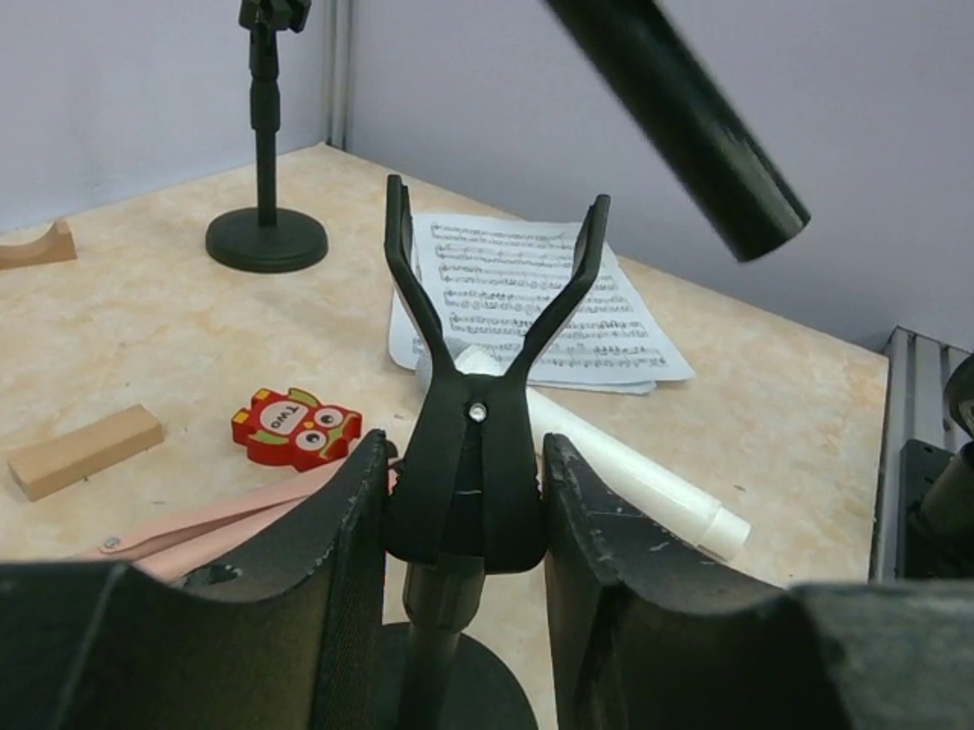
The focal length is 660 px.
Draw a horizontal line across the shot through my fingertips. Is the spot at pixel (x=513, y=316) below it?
No.
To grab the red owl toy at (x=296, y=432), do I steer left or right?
Aligning the TCP with the red owl toy at (x=296, y=432) requires a shift to the left.
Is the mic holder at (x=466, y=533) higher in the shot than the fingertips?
No.
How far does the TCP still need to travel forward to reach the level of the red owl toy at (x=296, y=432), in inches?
Measured along the approach axis, the fingertips are short of the red owl toy at (x=296, y=432) by 5.6 inches.
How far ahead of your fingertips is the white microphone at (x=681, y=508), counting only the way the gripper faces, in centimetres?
The gripper's remaining advance to be level with the white microphone at (x=681, y=508) is 10.3 centimetres.
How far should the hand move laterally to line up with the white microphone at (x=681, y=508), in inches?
Measured left/right from the fingertips, the white microphone at (x=681, y=508) sits 4.8 inches right.
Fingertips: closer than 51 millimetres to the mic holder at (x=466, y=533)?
yes
